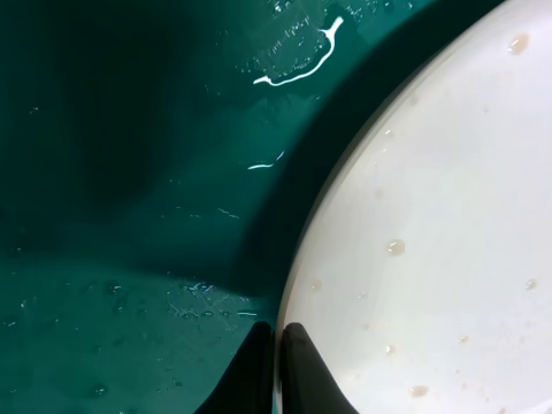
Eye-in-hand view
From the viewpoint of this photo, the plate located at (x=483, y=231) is 11.0 centimeters away.
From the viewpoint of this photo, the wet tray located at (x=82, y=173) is 8.5 centimeters away.
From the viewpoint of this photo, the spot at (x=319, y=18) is 8.4 centimeters away.
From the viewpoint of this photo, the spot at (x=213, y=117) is 8.7 centimeters away.
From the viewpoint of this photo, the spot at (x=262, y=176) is 9.5 centimeters away.
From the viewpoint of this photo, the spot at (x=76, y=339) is 10.0 centimeters away.
